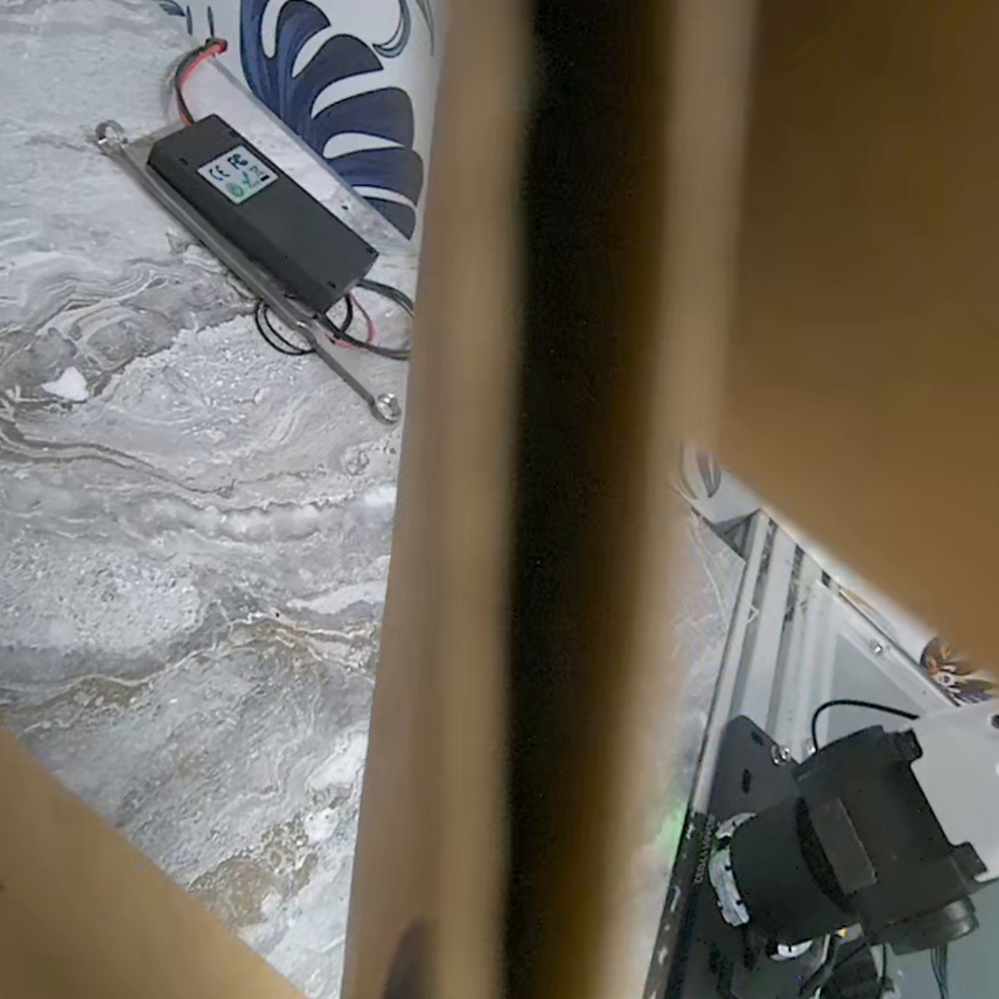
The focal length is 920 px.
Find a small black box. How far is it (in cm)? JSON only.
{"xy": [248, 200], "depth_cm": 57.5}
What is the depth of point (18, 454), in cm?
42.1
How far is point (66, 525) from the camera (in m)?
0.416
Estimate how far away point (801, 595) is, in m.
0.721
